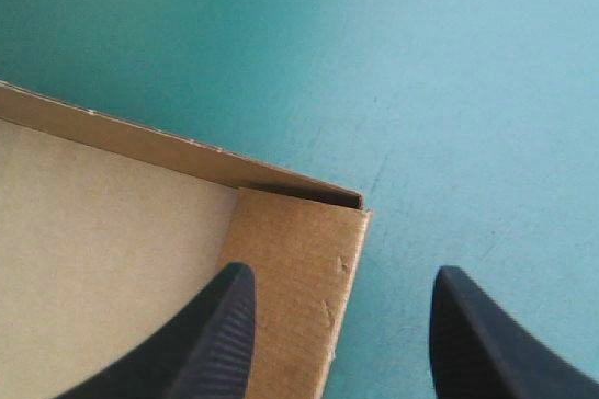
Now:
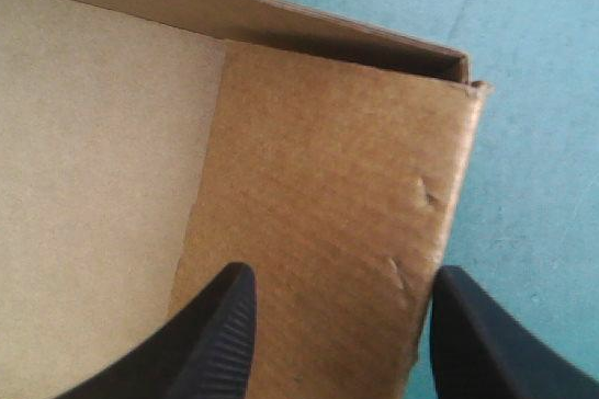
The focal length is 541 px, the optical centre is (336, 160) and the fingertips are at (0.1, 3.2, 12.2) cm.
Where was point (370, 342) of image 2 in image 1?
[310, 350]
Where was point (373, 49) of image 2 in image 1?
[319, 192]
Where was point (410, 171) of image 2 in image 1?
[335, 253]
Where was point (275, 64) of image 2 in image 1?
[268, 201]
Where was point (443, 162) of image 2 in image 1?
[350, 248]
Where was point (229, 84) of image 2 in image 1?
[239, 213]
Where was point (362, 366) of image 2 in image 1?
[305, 364]
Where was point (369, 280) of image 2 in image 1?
[311, 314]
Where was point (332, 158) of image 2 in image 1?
[296, 250]
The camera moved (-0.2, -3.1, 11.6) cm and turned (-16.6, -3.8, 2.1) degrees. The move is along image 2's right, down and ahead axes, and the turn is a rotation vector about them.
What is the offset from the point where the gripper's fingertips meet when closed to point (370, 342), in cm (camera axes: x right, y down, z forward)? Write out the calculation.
In image 1: (310, 350)
Lens distortion: small
Without the rotation = (310, 350) rotated by (16.6, 3.8, -2.1) degrees = (350, 186)
Shift in y = 186 - 342 = -156 px
Pixels from centre = 186 - 160 = 26 px
Depth = (focal length * move down - pixels from centre * move ahead) / shift = (541 * (-3.1) - 26 * 11.6) / (-156) = (-1677.1 - 301.6) / (-156) = -1978.7 / (-156) = 12.7 cm
Right of the camera = (x - centre x) * depth / focal length = (370 - 336) * 12.7 / 541 = 0.8 cm
Down from the camera = (y - centre y) * depth / focal length = (342 - 160) * 12.7 / 541 = 4.3 cm
From the fingertips = (right, down, depth) - fingertips = (0.8, 4.3, 12.7) - (0.1, 3.2, 12.2) = (0.7, 1.1, 0.5) cm
Would closing now pinch that exact spot? maybe
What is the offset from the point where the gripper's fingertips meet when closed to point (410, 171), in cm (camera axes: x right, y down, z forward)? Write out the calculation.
In image 1: (335, 253)
Lens distortion: small
Without the rotation = (335, 253) rotated by (16.6, 3.8, -2.1) degrees = (372, 94)
Shift in y = 94 - 171 = -77 px
Pixels from centre = 94 - 160 = -66 px
Depth = (focal length * move down - pixels from centre * move ahead) / shift = (541 * (-3.1) - (-66) * 11.6) / (-77) = (-1677.1 - (-765.6)) / (-77) = -911.5 / (-77) = 11.8 cm
Right of the camera = (x - centre x) * depth / focal length = (410 - 336) * 11.8 / 541 = 1.6 cm
Down from the camera = (y - centre y) * depth / focal length = (171 - 160) * 11.8 / 541 = 0.2 cm
From the fingertips = (right, down, depth) - fingertips = (1.6, 0.2, 11.8) - (0.1, 3.2, 12.2) = (1.5, -3.0, -0.4) cm
Would closing now pinch that exact spot? no
